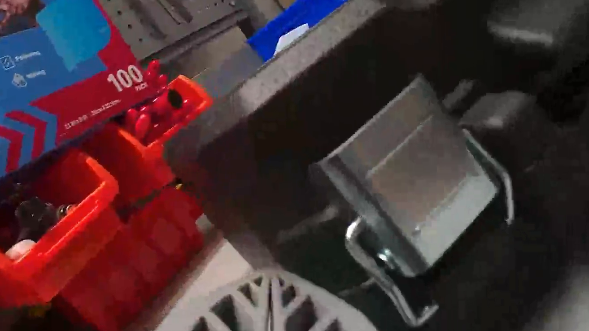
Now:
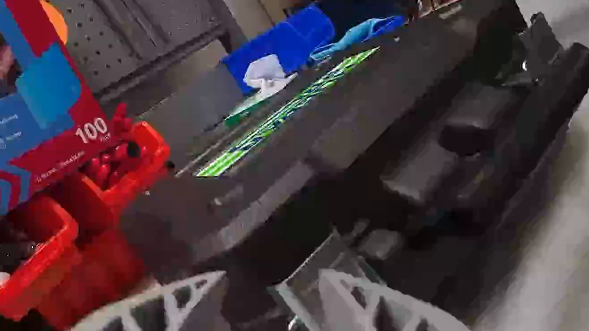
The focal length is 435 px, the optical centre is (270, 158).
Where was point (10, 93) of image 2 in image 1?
[30, 28]
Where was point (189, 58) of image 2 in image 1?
[212, 43]
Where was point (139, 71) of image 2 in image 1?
[162, 51]
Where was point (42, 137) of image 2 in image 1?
[70, 79]
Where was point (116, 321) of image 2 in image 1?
on the gripper
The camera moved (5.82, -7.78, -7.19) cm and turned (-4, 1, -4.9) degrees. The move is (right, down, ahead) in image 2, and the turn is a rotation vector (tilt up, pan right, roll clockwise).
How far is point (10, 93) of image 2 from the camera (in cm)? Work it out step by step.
In image 1: (30, 28)
Lens distortion: too large to triangulate
Estimated depth ~ 37.6 cm
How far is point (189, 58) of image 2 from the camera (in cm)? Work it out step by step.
In image 1: (212, 43)
Lens distortion: small
Corrected for the turn = (212, 43) rotated by (4, -1, 4.9) degrees = (215, 5)
Parallax in y = 5 - 58 = -53 px
Pixels from centre = 5 - 158 = -153 px
Depth = (focal length * move down - pixels from centre * move ahead) / parallax = (435 * (-7.78) - (-153) * (-7.19)) / (-53) = (-3384.3 - 1100.07) / (-53) = -4484.37 / (-53) = 84.6 cm
